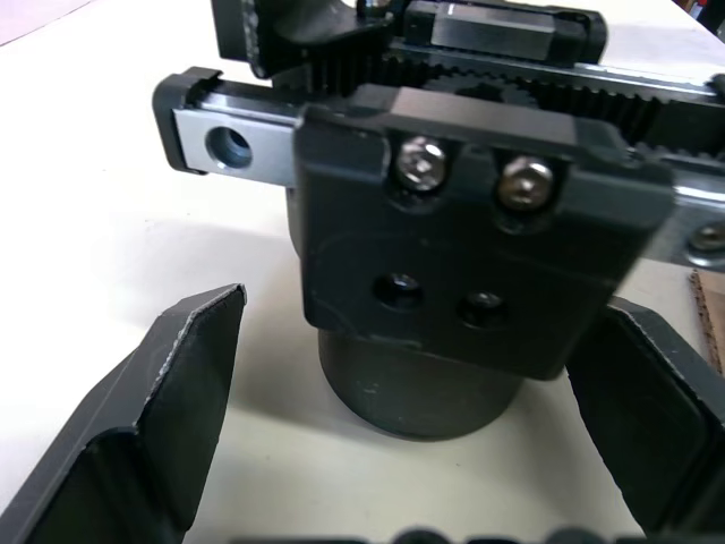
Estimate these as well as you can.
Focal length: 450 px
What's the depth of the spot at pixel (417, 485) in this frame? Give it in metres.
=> 0.09 m
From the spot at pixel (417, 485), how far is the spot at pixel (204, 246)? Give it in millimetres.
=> 88 mm
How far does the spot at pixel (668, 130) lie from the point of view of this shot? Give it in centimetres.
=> 6 cm
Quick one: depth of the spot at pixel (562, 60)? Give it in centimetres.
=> 7 cm
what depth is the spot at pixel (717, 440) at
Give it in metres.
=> 0.06 m
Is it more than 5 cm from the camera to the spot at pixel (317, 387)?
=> yes
